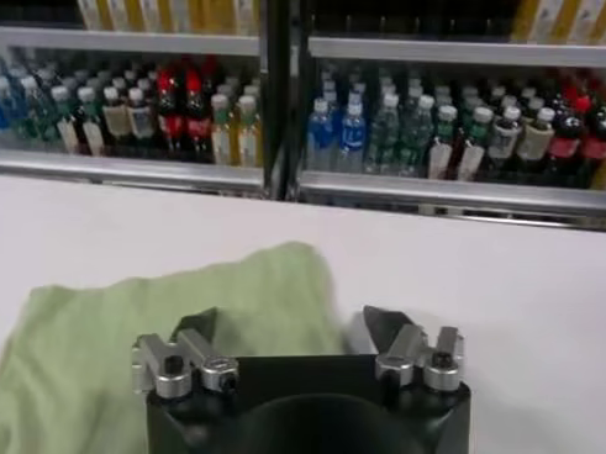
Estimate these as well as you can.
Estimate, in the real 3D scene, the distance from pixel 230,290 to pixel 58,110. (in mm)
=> 1089 millimetres
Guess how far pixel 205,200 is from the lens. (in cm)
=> 30.0 centimetres
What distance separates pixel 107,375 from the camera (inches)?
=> 7.6 inches
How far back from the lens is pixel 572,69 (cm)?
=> 106.0 centimetres
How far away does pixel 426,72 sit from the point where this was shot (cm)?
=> 112.1 centimetres
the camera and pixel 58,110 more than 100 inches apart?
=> no
